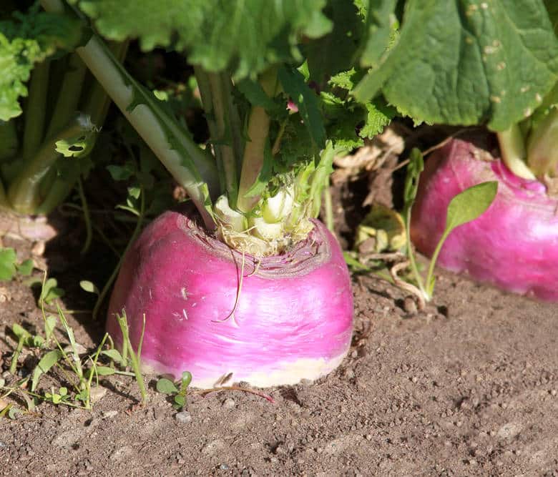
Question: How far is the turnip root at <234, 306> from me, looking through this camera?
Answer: 484 millimetres.

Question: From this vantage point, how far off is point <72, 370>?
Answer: 506 millimetres.

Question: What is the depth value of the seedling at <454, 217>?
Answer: 554 millimetres.

